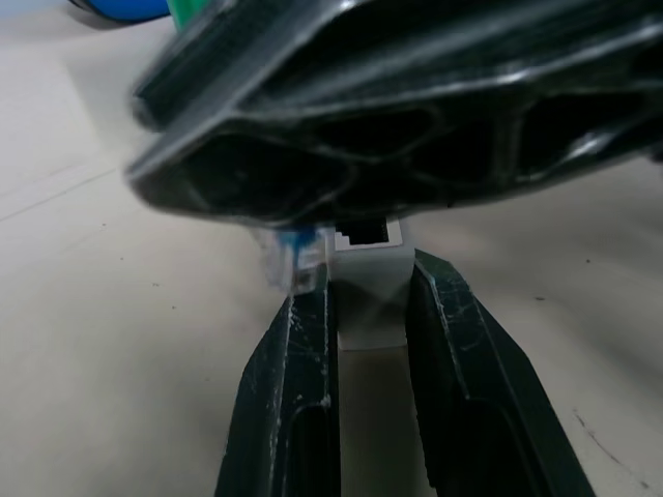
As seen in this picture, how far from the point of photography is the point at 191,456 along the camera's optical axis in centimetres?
8.5

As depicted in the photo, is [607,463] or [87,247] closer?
[607,463]

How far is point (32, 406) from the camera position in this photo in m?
0.099

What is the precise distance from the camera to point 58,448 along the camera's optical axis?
90 mm

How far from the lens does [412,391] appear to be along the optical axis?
83 mm

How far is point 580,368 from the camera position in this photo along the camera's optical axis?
3.58 inches

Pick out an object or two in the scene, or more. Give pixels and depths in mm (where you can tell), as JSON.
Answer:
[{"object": "white coupler", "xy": [367, 293], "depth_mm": 84}, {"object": "clear plug", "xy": [293, 259]}]

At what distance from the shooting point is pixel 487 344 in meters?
0.064

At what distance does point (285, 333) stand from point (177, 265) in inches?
2.98

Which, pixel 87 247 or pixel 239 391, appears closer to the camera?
pixel 239 391

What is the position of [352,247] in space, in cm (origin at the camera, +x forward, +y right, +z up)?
(7.9, 0.4, 0.0)

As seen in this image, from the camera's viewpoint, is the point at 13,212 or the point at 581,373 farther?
the point at 13,212

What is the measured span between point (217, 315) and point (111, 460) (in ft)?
0.132

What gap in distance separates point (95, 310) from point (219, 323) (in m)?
0.042

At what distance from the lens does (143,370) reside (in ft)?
0.334

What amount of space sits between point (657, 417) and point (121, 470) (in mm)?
112

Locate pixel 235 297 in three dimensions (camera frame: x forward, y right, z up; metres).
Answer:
(0.115, -0.027, -0.013)

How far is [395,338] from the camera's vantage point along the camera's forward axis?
9.2 cm
